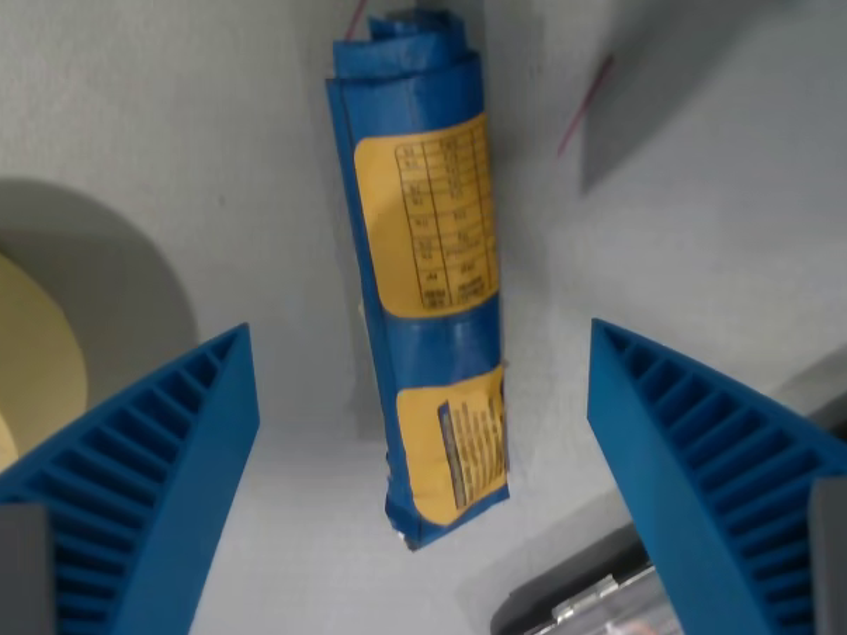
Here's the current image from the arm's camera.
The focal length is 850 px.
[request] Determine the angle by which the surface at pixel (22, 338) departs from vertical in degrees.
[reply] About 0 degrees.
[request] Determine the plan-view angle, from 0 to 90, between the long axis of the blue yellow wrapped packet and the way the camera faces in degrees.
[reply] About 6 degrees.
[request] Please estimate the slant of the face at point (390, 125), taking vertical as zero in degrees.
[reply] About 67 degrees.
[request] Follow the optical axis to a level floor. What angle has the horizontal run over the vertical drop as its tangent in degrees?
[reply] About 24 degrees.
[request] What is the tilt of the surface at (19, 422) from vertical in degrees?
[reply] About 0 degrees.
